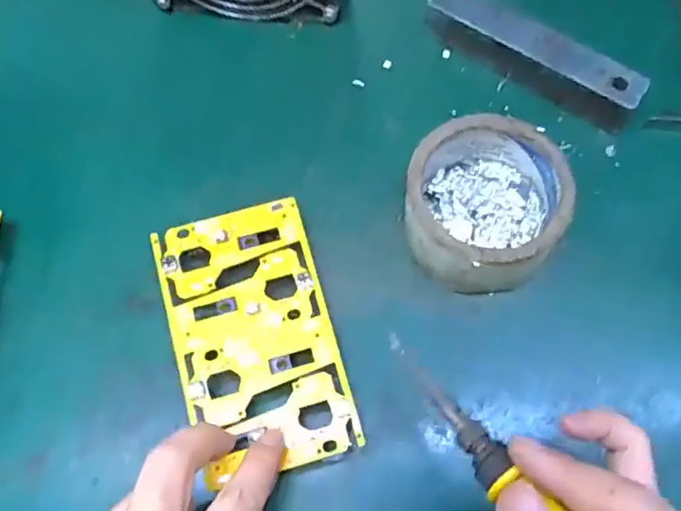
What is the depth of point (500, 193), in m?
0.307
